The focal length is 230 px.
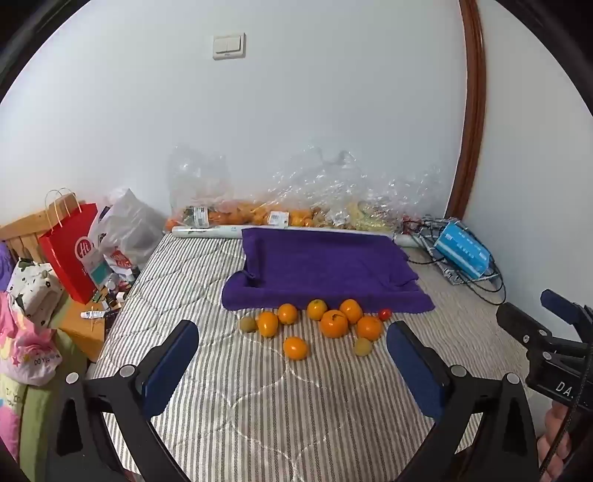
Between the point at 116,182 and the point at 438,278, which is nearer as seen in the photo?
the point at 438,278

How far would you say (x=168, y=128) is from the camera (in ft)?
1.685

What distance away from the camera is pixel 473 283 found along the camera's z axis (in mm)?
449

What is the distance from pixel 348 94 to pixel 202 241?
1.857ft

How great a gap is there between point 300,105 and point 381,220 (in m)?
0.383

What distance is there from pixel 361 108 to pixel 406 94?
164 mm

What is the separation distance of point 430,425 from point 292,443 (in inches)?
7.54

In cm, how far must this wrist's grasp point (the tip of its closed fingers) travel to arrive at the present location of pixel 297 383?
19.9

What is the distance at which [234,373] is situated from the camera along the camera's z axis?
28.1cm

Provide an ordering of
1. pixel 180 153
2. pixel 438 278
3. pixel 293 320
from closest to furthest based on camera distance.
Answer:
pixel 293 320 < pixel 180 153 < pixel 438 278

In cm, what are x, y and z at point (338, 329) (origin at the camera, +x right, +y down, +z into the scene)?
(6.9, 10.8, 32.5)

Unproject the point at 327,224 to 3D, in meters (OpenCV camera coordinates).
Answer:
(0.088, -0.084, 0.582)

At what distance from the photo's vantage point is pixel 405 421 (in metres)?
0.221

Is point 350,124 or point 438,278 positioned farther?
point 350,124

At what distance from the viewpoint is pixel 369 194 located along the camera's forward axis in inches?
23.21

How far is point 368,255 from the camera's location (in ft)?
1.691

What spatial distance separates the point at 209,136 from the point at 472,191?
2.928ft

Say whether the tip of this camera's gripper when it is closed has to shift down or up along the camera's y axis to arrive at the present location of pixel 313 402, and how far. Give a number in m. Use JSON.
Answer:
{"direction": "down", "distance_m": 0.155}

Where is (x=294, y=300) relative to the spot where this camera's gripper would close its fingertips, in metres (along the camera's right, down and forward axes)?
(0.002, 0.038, 0.244)

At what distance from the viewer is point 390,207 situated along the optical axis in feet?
1.864

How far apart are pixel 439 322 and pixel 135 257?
30.95 inches

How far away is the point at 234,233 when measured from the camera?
549 mm

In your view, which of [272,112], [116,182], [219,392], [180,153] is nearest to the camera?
[219,392]

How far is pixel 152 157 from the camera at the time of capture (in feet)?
1.820

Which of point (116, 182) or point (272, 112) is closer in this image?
point (272, 112)

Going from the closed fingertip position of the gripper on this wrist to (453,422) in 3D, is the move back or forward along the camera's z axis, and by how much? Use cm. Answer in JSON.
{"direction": "back", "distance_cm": 8.9}

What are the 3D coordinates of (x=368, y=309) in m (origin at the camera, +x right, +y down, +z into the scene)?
(0.134, 0.092, 0.384)
